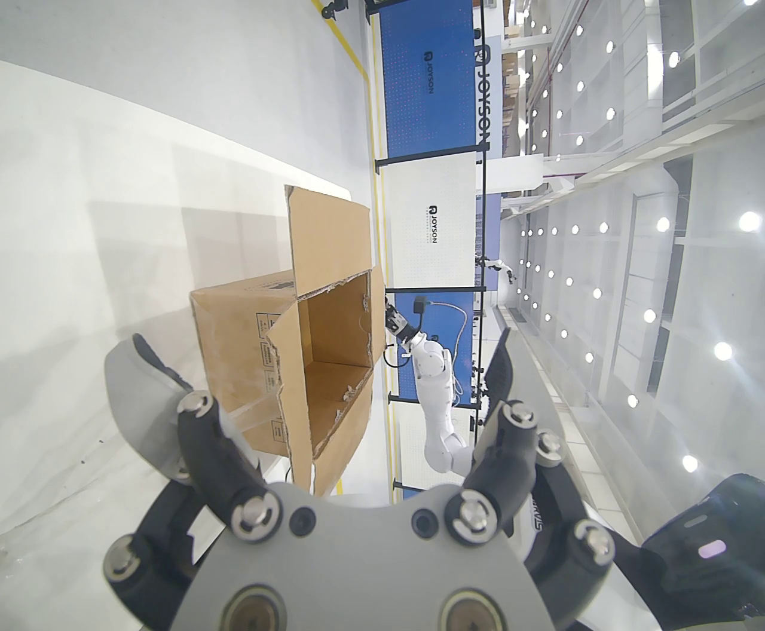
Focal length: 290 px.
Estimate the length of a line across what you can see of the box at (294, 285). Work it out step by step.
Physical size: about 35.2 cm
Edge pixels: (259, 450), (315, 192)
Size in the image = sqrt((315 - 259)^2 + (450 - 192)^2) = 264 px
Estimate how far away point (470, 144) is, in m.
2.81
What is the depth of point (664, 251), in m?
4.01
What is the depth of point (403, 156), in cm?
305.8
